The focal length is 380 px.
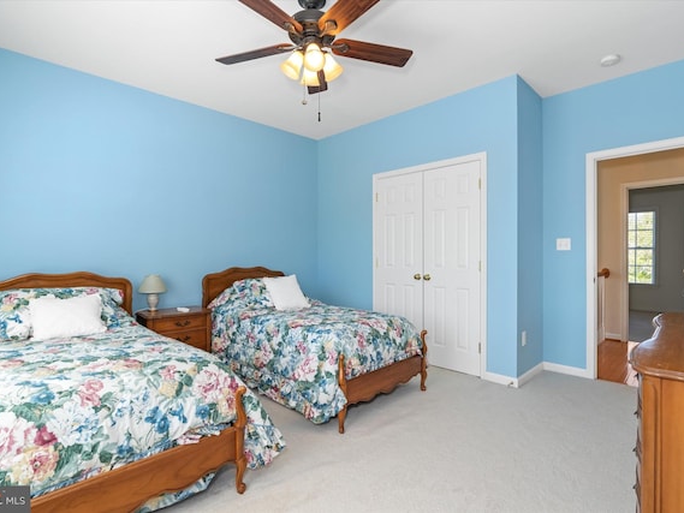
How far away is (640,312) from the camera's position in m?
7.53

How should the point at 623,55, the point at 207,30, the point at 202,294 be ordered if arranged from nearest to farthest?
the point at 207,30, the point at 623,55, the point at 202,294

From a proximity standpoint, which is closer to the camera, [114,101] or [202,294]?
[114,101]

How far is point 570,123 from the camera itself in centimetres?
379

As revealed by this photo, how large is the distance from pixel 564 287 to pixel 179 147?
4.15 m

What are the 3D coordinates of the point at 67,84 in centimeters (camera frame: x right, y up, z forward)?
(-233, 146, 315)

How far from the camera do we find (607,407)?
9.91 ft

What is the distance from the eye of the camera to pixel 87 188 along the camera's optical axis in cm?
326

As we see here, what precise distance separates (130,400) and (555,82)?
4178 millimetres

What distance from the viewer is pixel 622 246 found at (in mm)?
5106

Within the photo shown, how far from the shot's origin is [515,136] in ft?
11.4

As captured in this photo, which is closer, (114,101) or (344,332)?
(344,332)

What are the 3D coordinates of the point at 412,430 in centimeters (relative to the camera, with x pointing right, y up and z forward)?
(49, -121, 263)

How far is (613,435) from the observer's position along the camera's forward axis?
8.42ft

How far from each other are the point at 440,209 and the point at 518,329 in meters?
1.39

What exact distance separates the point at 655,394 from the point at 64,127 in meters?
4.10

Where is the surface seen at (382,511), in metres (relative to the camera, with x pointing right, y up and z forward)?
(0.19, -1.22, 1.82)

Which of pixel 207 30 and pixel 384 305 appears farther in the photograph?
pixel 384 305

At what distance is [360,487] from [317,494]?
0.23 meters

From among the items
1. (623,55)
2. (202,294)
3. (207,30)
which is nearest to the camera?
(207,30)

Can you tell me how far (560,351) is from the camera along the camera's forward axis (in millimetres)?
3875

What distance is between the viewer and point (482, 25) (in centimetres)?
266

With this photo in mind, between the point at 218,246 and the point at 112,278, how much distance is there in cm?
112
